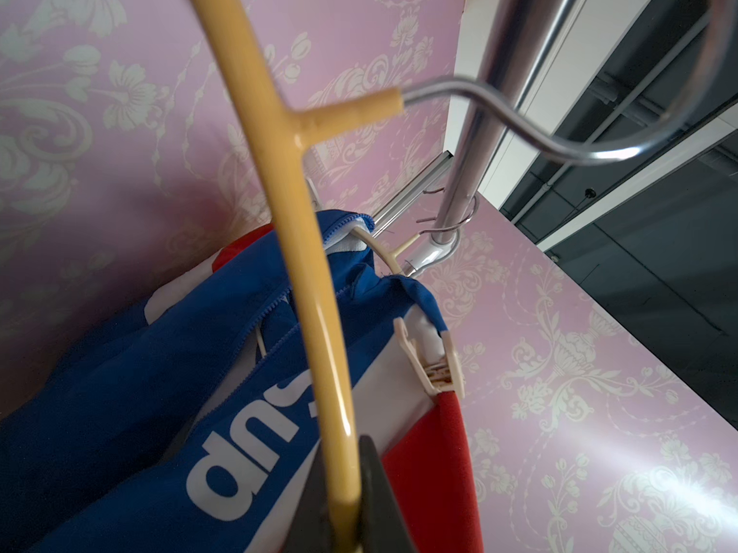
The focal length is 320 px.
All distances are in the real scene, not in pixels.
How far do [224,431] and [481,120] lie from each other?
0.701 feet

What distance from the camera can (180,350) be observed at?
0.819 ft

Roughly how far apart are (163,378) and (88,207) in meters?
0.147

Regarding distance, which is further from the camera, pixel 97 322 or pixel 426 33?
pixel 426 33

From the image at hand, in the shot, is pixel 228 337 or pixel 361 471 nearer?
pixel 361 471

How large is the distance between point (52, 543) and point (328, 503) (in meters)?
0.215

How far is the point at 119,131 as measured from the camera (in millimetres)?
228

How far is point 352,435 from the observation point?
0.072 m

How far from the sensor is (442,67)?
0.499m

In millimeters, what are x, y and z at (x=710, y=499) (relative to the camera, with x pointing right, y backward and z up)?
(611, -642, -375)

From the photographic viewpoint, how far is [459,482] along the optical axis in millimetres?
151

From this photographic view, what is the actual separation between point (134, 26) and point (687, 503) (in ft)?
3.301

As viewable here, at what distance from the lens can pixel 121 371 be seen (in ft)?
0.800

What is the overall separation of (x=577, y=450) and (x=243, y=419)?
715 mm

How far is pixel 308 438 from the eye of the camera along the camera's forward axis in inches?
7.47

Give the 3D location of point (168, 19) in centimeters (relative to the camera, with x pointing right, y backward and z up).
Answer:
(-13.4, -20.2, 16.0)

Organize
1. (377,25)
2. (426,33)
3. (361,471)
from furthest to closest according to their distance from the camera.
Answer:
(426,33) > (377,25) > (361,471)

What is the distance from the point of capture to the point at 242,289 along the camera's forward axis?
26.6 centimetres

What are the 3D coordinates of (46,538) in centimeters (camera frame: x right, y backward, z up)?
(-18.2, -17.4, -13.8)

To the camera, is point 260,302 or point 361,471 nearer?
point 361,471

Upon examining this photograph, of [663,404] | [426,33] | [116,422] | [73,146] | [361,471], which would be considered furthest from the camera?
[663,404]

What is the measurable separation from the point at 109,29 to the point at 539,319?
0.778 m

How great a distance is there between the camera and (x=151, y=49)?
0.207 m
